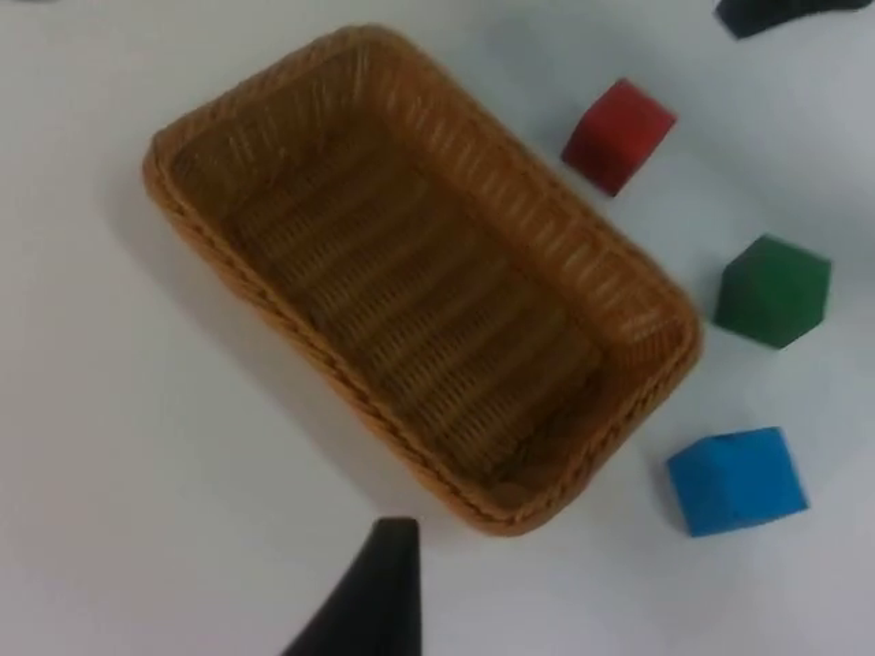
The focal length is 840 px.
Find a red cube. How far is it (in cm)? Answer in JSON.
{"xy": [621, 130], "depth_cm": 55.3}
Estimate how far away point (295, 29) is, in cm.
59.5
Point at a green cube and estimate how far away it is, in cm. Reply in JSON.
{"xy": [775, 283], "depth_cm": 52.7}
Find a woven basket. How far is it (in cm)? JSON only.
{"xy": [499, 335], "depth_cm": 51.6}
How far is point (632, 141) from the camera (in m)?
0.551
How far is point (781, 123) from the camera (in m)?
0.656
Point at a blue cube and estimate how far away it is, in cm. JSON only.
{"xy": [733, 481], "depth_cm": 46.5}
